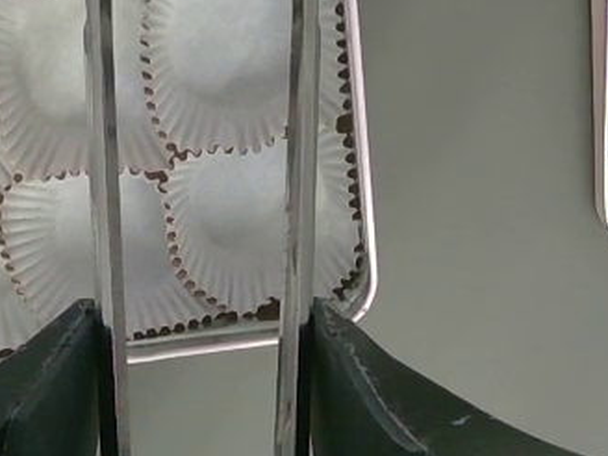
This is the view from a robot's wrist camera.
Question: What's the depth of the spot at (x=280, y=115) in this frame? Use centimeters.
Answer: approximately 23.7 cm

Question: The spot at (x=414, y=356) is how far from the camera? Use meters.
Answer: approximately 0.310 m

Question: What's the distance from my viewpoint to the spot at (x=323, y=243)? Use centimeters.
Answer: approximately 24.1 cm

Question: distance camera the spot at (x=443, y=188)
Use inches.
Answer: approximately 11.3 in

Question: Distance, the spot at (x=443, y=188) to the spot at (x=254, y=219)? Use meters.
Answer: approximately 0.081 m

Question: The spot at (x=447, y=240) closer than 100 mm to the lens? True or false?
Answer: false

